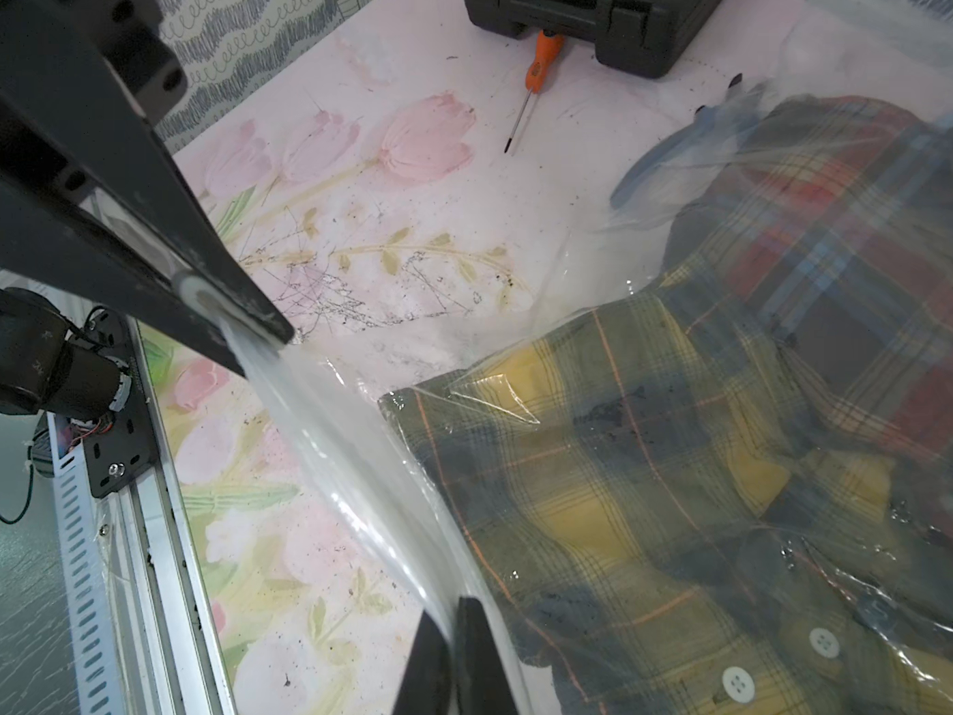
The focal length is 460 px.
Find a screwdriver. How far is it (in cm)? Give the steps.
Position in the image: (550, 42)
Opposite edges: (505, 153), (553, 33)
Apparent size = sqrt((553 - 505)^2 + (153 - 33)^2) = 129 px
True size ≈ 12.3 cm
Depth = focal length * true size / apparent size = 460 * 12.3 / 129 = 43.9 cm
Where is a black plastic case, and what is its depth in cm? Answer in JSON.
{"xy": [640, 11], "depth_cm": 37.6}
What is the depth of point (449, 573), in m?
0.100
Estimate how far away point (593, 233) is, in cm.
38.9
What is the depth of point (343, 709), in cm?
32.2
